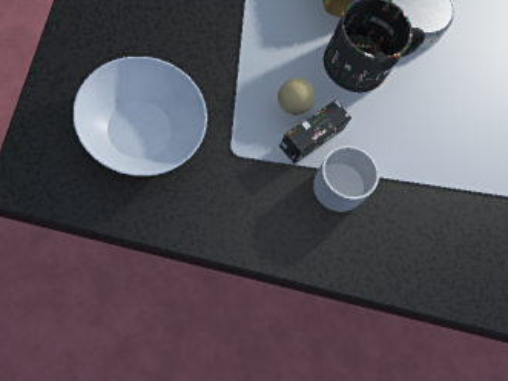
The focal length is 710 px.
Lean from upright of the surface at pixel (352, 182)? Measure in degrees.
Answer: 89
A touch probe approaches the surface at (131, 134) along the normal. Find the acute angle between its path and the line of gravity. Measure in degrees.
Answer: 0
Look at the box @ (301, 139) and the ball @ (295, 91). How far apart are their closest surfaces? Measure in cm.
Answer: 1.1
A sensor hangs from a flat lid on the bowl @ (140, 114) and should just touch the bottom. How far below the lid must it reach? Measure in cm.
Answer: 3.7
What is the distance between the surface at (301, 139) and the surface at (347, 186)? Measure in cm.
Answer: 7.8
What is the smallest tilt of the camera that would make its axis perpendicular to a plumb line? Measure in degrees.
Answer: 65
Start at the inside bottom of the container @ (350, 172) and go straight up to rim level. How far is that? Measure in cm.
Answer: 3.8
